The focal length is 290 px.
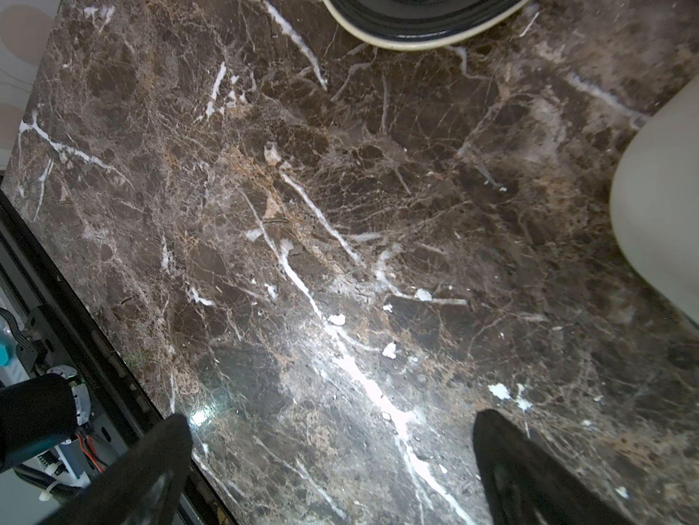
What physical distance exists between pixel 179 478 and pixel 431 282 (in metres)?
0.145

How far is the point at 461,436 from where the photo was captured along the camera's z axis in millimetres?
178

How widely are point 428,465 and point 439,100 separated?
204 millimetres

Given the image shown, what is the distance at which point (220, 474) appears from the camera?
23.7 centimetres

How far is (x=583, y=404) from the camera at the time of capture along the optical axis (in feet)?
0.520

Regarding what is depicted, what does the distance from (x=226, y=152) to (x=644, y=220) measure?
0.238m

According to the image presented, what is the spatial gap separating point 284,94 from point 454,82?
4.40 inches

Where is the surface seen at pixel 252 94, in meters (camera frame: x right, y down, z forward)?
(-0.072, -0.116, 0.212)

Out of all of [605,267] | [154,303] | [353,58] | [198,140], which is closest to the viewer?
[605,267]

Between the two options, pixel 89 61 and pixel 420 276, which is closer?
pixel 420 276

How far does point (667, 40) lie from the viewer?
14.2 cm

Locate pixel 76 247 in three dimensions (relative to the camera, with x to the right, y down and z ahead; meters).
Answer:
(-0.278, -0.014, 0.284)

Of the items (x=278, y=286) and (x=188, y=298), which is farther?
(x=188, y=298)

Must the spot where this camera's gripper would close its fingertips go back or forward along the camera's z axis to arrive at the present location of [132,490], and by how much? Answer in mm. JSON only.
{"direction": "back", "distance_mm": 28}

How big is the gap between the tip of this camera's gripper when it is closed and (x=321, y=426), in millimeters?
126

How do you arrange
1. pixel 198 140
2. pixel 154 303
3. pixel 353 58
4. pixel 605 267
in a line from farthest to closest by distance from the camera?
pixel 154 303
pixel 198 140
pixel 353 58
pixel 605 267

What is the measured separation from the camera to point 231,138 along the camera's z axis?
21.9 centimetres

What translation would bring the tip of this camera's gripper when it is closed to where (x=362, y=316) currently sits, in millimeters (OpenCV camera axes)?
(14, -16, 99)

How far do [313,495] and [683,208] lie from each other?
24.2 centimetres

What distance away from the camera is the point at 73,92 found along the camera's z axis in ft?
0.903

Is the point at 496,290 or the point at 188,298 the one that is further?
the point at 188,298

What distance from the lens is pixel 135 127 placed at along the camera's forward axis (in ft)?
0.820

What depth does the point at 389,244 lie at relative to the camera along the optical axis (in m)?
0.185

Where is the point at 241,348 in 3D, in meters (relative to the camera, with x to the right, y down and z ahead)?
(-0.084, 0.062, 0.225)

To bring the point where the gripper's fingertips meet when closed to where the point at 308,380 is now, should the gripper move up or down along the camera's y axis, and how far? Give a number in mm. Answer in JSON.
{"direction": "down", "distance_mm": 28}

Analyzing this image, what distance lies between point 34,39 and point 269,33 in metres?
0.336

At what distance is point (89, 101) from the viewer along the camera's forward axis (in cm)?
26.8
